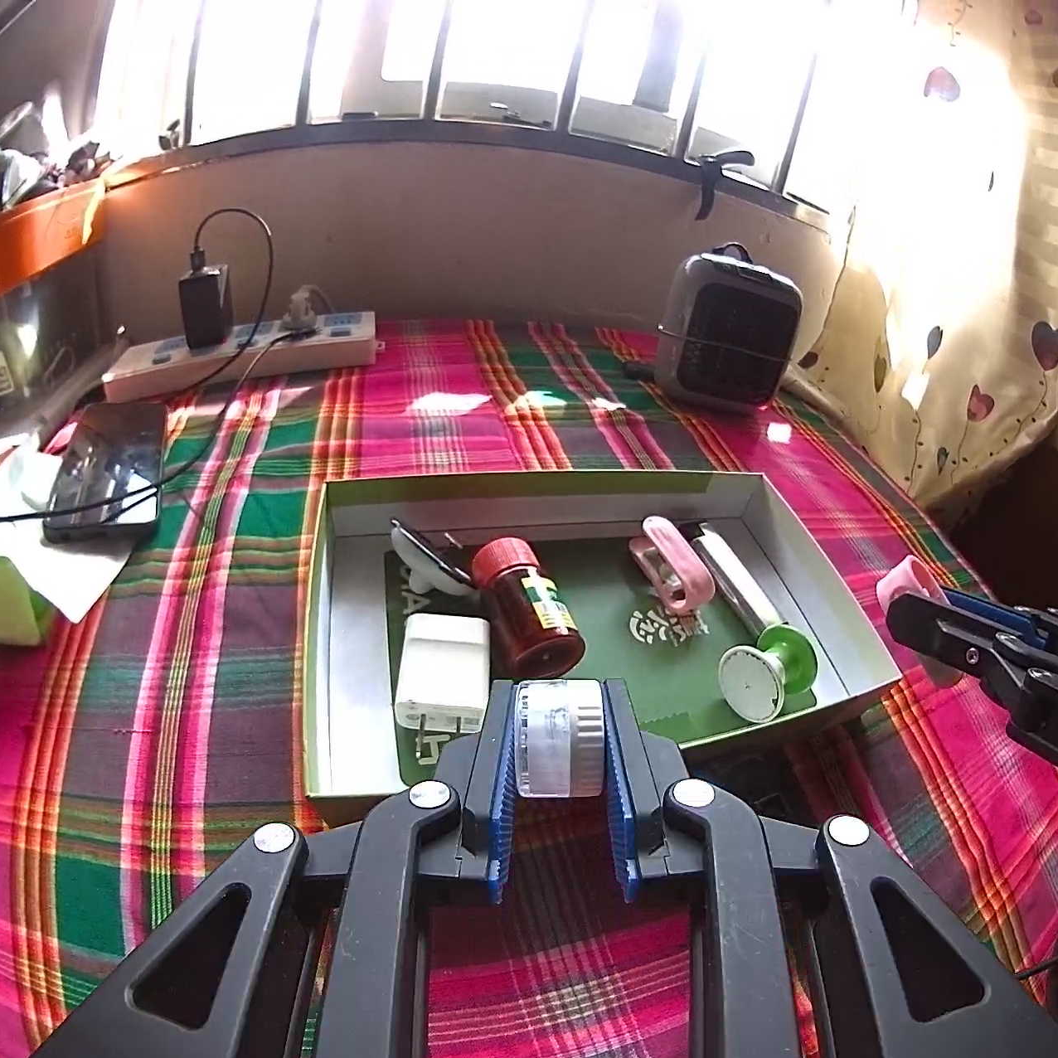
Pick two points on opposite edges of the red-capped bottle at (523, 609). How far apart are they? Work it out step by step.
Physical span ~ 2.8 cm
Edge pixels: (492, 626), (557, 592)
Apparent span = sqrt((557 - 492)**2 + (626 - 592)**2) = 73 px
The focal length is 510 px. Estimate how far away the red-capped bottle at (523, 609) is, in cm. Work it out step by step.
Depth = focal length * physical span / apparent span = 510 * 2.8 / 73 = 19.6 cm
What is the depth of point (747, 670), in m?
0.194
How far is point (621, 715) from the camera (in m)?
0.101
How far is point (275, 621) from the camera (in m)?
0.200
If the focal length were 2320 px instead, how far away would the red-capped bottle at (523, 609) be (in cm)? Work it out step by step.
Depth = focal length * physical span / apparent span = 2320 * 2.8 / 73 = 89.0 cm
